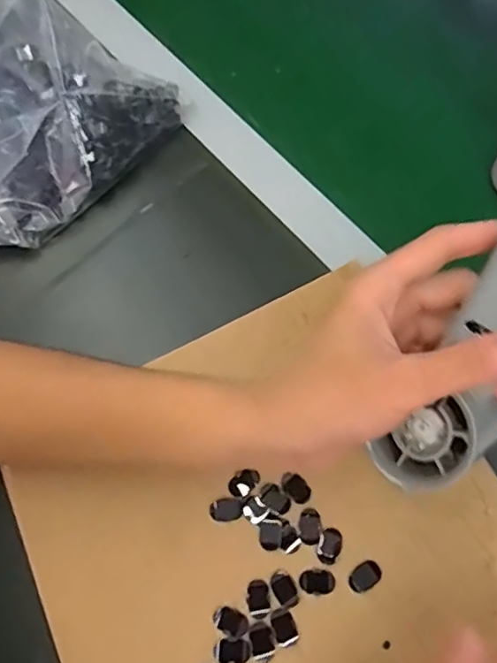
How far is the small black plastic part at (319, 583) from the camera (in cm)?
32.6
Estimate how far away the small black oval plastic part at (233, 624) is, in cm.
32.0
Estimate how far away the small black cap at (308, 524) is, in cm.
33.5
